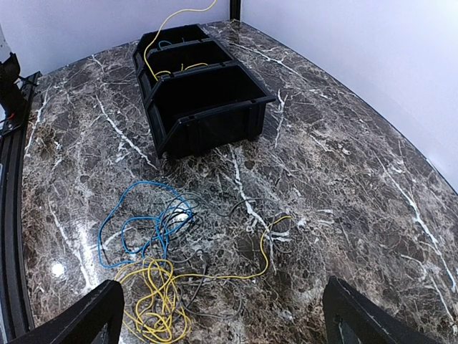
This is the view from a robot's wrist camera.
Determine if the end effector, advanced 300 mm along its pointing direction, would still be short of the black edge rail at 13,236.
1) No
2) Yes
1
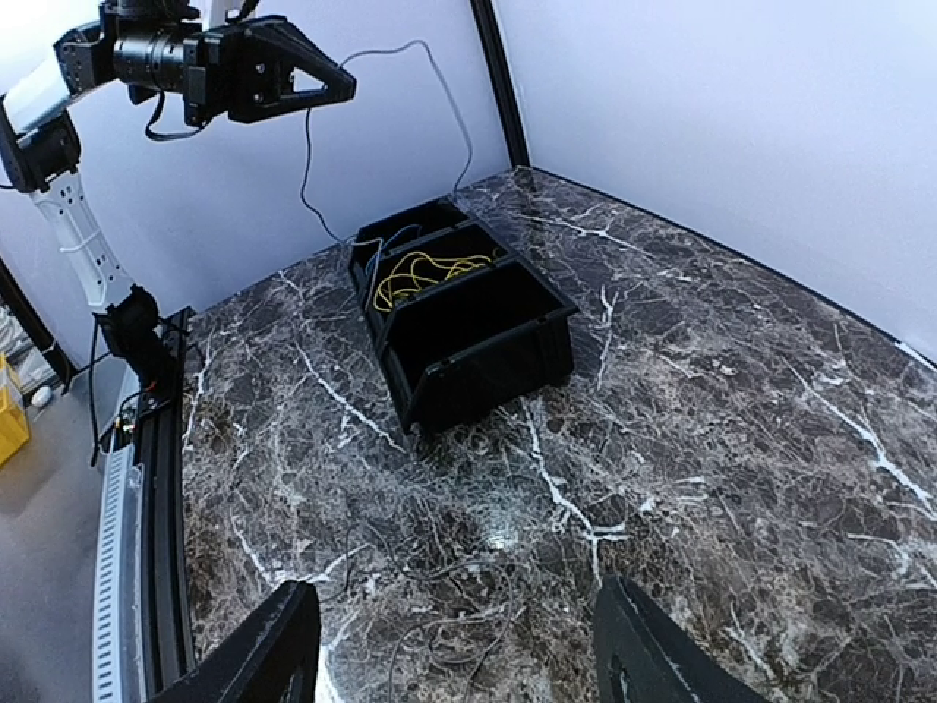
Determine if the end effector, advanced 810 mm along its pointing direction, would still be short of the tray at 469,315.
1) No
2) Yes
1
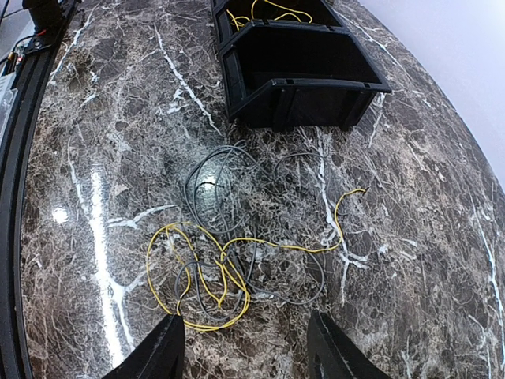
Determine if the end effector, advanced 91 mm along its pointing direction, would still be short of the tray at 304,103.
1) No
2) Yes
2
